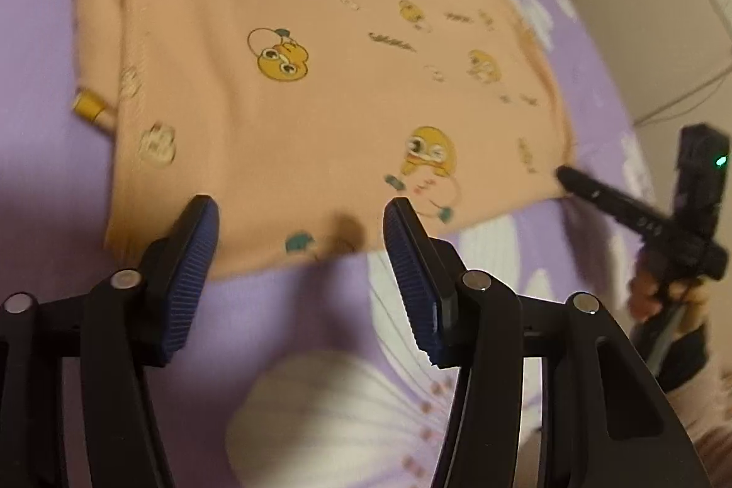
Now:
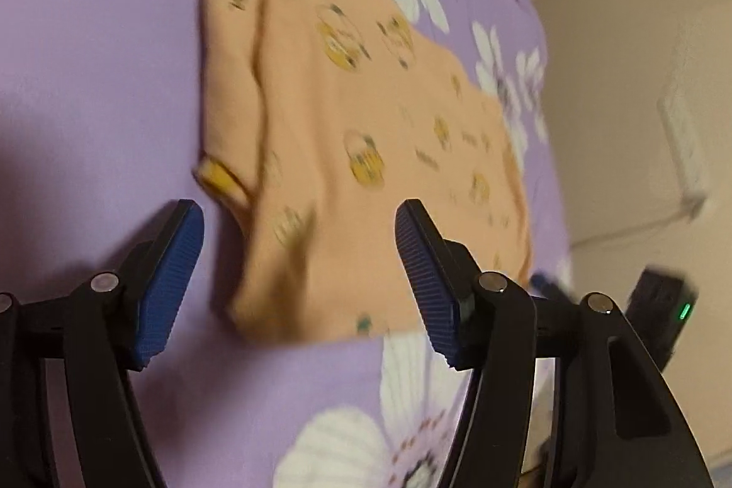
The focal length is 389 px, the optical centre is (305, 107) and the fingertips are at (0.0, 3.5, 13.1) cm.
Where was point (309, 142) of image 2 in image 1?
[196, 46]
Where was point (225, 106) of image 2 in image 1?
[87, 37]
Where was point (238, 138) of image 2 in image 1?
[100, 64]
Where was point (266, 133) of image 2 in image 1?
[125, 51]
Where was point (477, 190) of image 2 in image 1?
[480, 68]
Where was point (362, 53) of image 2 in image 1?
out of view
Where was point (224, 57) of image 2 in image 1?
out of view
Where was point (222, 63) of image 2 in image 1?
[84, 1]
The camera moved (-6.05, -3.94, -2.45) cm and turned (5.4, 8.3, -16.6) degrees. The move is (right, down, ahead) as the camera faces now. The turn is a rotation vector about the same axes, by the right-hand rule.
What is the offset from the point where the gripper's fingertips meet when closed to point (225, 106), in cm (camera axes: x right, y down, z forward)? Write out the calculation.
Same point in image 1: (87, 37)
Lens distortion: too large to triangulate
Depth by eye ≈ 14.6 cm
Right of the camera = (x - centre x) * depth / focal length = (225 - 305) * 14.6 / 389 = -3.0 cm
Down from the camera = (y - centre y) * depth / focal length = (106 - 107) * 14.6 / 389 = 0.0 cm
Offset = (right, down, depth) - fingertips = (-3.0, 0.0, 14.6) - (0.0, 3.5, 13.1) = (-3.0, -3.5, 1.5) cm
Between the fingers? no
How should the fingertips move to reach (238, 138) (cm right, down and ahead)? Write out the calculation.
Same point in image 1: (100, 64)
Lens distortion: too large to triangulate
Depth by eye ≈ 14.1 cm
Right of the camera = (x - centre x) * depth / focal length = (238 - 305) * 14.1 / 389 = -2.4 cm
Down from the camera = (y - centre y) * depth / focal length = (138 - 107) * 14.1 / 389 = 1.1 cm
Offset = (right, down, depth) - fingertips = (-2.4, 1.1, 14.1) - (0.0, 3.5, 13.1) = (-2.4, -2.4, 1.0) cm
Between the fingers? no
